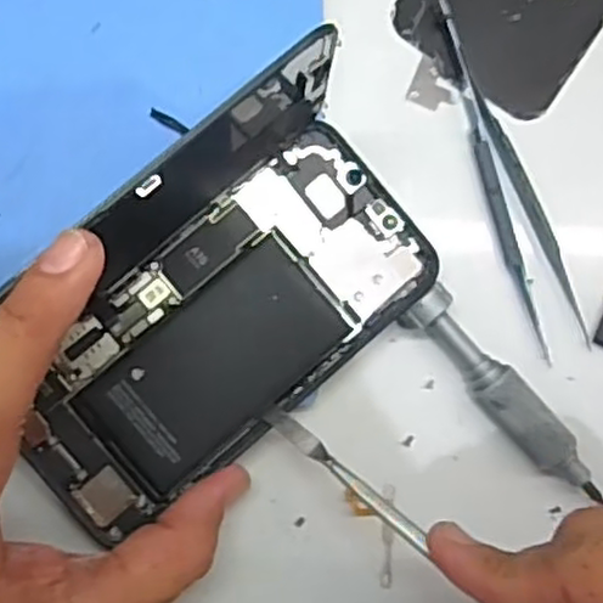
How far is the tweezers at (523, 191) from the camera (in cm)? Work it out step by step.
Opposite edges: (436, 9), (589, 340)
Real span parallel to the image plane: about 13.0 cm
Span in pixels = sqrt((589 - 436)^2 + (340 - 9)^2) = 365 px
Focal length: about 820 px
Depth = focal length * real span / span in pixels = 820 * 13.0 / 365 = 29.2 cm
